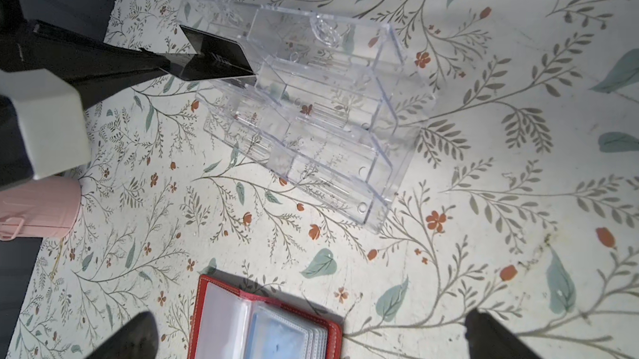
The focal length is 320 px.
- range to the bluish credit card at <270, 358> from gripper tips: 18.3 centimetres.
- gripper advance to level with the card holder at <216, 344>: 11.8 centimetres.
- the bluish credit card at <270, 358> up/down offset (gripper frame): 15.5 centimetres down.
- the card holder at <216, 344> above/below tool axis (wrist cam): 18.2 centimetres down.
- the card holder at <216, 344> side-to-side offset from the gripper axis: 9.2 centimetres to the left.
